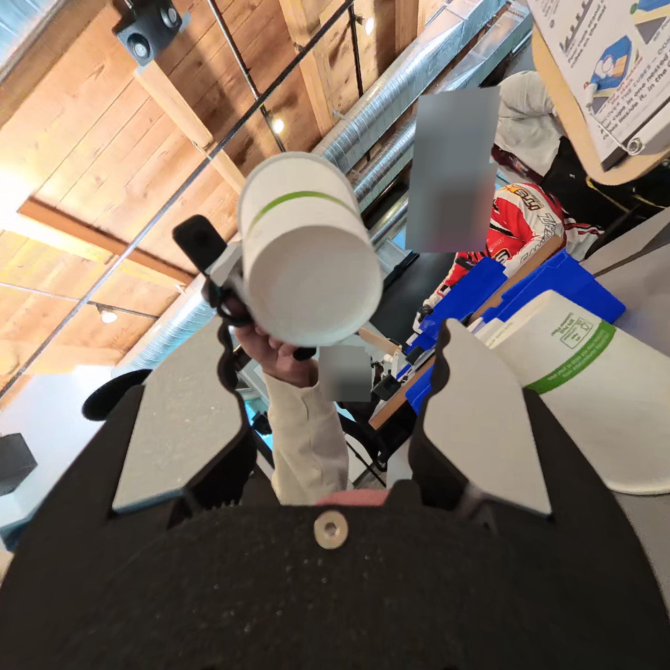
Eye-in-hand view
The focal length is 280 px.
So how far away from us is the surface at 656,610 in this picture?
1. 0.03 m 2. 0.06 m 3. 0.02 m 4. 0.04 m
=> 4.
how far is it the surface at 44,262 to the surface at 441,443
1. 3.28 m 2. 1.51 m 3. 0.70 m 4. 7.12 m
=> 1.
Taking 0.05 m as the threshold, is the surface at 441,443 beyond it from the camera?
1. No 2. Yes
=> 2.
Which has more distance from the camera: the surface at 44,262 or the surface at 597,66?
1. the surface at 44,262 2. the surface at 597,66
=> 1.
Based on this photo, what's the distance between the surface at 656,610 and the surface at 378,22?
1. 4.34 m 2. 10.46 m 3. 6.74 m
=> 1.
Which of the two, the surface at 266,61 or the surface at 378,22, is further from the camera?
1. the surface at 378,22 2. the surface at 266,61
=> 1.
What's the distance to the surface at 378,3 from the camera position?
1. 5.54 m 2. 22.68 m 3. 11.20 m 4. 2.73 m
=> 4.
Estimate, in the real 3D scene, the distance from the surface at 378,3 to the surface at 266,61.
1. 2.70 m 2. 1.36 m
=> 2.
